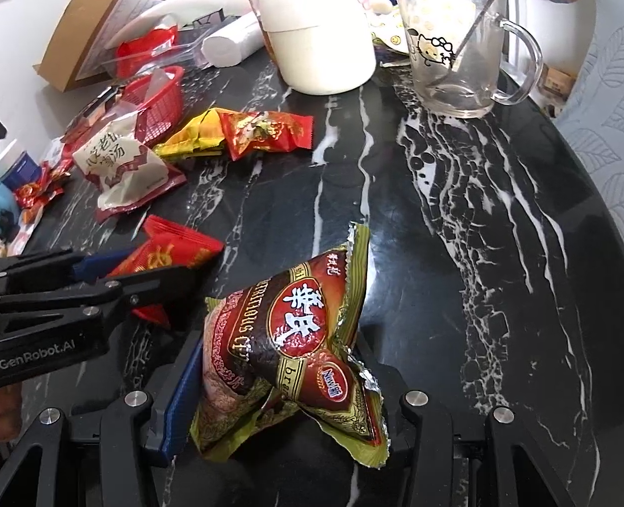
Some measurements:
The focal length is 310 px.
Find a brown snack bag. Give the pixel, then the depth in inches. column 293, row 331, 3.4 inches
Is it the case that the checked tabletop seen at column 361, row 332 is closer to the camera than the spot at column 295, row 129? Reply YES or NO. I don't see any checked tabletop in this image.
